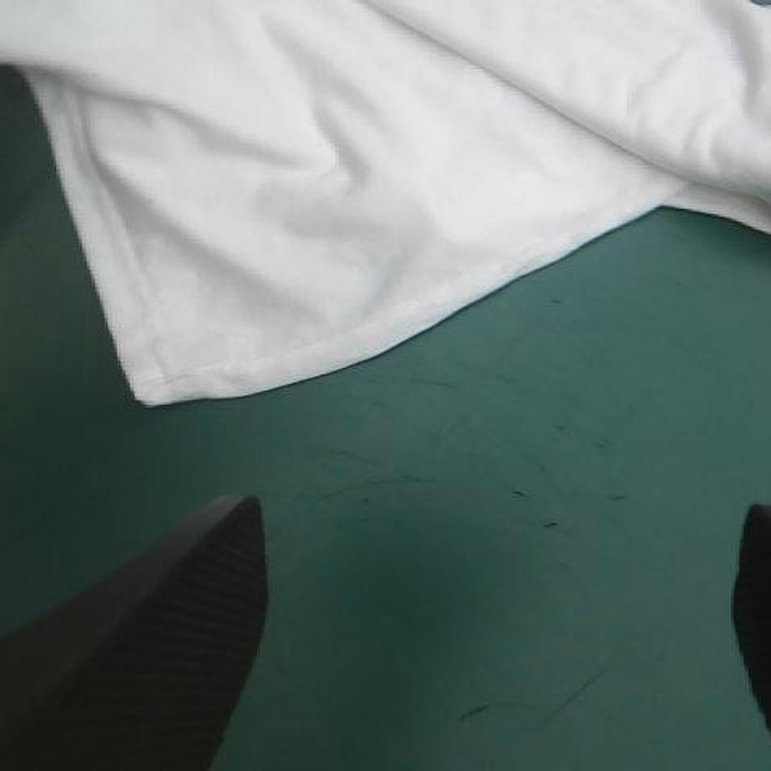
Which way to the white cloth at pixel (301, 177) from the tool tip, left or right?
left
How far must you still advance to be level with the white cloth in metres?
0.259
